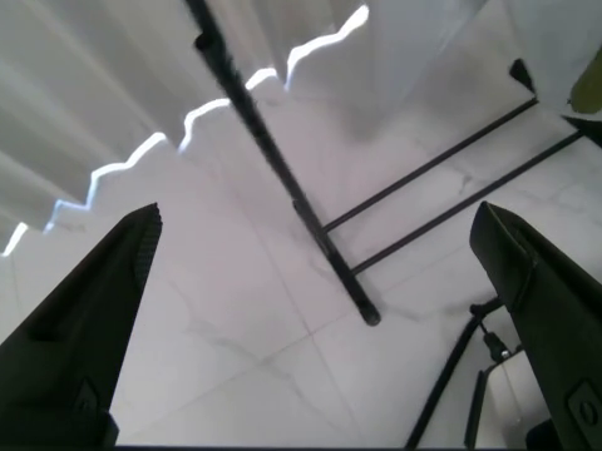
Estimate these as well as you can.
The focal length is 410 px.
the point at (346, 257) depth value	109.6 centimetres
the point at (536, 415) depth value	65.2 centimetres
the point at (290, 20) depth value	126.9 centimetres
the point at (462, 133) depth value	115.4 centimetres
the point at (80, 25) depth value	97.5 centimetres
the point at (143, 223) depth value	21.0 centimetres
